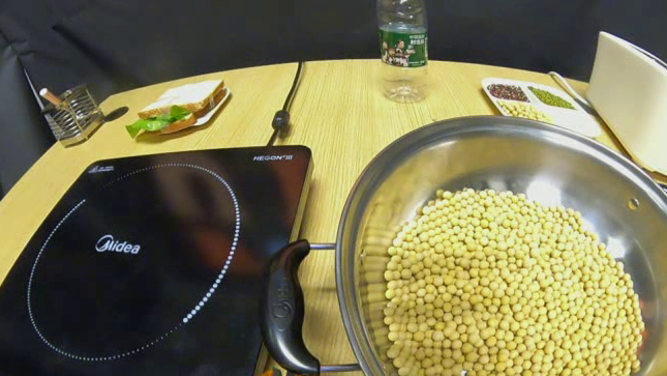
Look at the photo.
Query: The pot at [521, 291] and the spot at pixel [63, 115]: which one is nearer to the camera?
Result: The closer one is the pot at [521, 291].
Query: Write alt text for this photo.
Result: A steel pot of dried beans beside a black induction cooktop on a wooden table.
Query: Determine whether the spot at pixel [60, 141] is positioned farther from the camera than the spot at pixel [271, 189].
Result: Yes
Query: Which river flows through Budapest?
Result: The Danube
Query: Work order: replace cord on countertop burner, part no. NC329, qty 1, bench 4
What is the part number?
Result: The part number is NC329.
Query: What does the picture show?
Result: A wooden table holds a black cooktop, a metal pot full of pale round beans, a sandwich, a plastic bottle and a divided tray of beans.
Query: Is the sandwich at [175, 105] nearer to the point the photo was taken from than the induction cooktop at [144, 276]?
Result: No
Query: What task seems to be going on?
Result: Handling a pot of beans beside a cooktop
